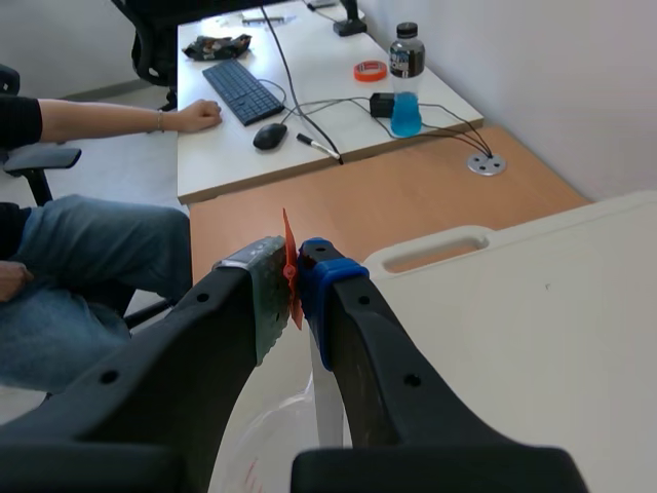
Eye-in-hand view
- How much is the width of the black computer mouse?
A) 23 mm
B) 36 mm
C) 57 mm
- C)
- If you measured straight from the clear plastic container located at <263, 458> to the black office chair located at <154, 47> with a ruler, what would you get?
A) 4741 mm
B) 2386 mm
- B)
